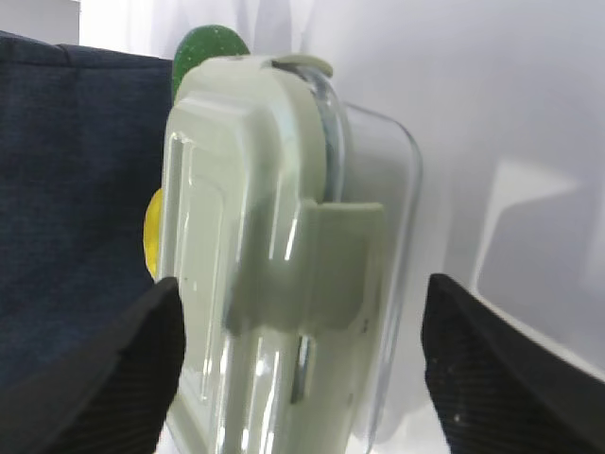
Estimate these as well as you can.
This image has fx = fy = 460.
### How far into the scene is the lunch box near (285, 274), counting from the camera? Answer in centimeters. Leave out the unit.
11.0

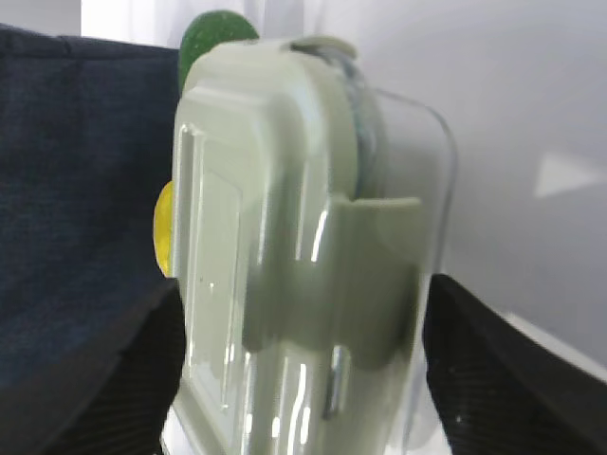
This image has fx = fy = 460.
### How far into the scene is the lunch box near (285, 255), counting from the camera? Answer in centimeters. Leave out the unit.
10.3

